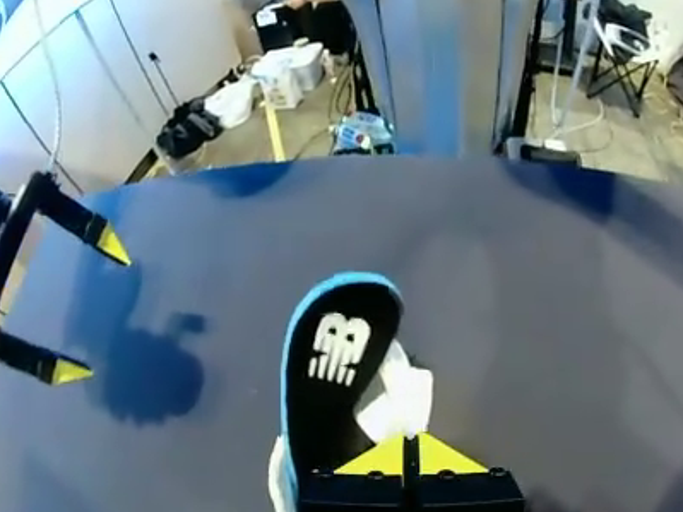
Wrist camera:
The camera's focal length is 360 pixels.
Q: Does the camera see the spot at (430, 221) at a greater distance than the spot at (630, 47)? Yes or no?
A: No.
Q: Give me the depth of the spot at (641, 404). No need to be exact.
A: 8 inches.
Q: Camera-to-spot at (531, 471) range? No need to be exact.
A: 9 inches.
Q: distance from the spot at (615, 57) to the spot at (630, 47)? No need to be exact.
A: 5 inches.
Q: please estimate depth for the spot at (615, 57)
No need to be exact.
A: 52 inches.
Q: Report the depth value at the spot at (267, 134). No need to be exact.
A: 79 inches.
Q: At what distance from the camera does the spot at (495, 452) appear? No need to be exact.
A: 9 inches.
